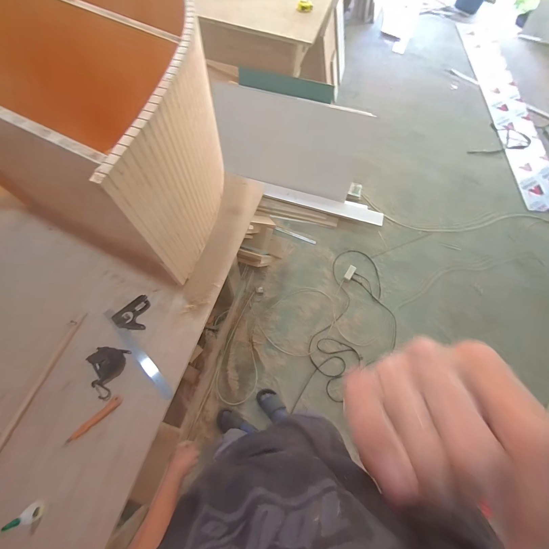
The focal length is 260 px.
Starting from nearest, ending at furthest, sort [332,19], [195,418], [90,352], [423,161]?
[90,352]
[195,418]
[332,19]
[423,161]

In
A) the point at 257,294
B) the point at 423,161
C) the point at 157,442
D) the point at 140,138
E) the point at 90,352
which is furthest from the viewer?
the point at 423,161

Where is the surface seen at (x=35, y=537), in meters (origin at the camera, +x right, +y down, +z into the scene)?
(-0.508, 0.559, 0.561)

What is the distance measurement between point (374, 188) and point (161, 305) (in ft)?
6.100

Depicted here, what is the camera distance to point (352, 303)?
165.2cm

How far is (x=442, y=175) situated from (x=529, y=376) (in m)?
1.527

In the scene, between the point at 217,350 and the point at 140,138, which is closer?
the point at 140,138

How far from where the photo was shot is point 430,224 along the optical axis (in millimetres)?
1873

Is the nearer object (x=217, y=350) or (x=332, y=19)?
(x=217, y=350)

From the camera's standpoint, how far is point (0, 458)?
2.020 feet

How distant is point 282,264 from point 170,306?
41.07 inches

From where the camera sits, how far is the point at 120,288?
78.2 cm

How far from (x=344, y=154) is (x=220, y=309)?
130.1 centimetres

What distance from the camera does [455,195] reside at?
2.007 meters

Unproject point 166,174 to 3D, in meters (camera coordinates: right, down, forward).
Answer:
(-0.215, -0.200, 0.526)

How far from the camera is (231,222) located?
871mm

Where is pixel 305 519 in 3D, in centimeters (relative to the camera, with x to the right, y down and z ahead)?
(3.4, 27.2, 29.3)

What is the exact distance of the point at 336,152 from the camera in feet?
5.823

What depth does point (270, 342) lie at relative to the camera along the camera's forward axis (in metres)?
1.542

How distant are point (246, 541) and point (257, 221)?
122.4 cm

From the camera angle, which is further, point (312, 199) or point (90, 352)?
point (312, 199)

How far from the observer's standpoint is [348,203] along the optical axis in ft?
5.981

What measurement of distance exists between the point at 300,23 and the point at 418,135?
1477mm
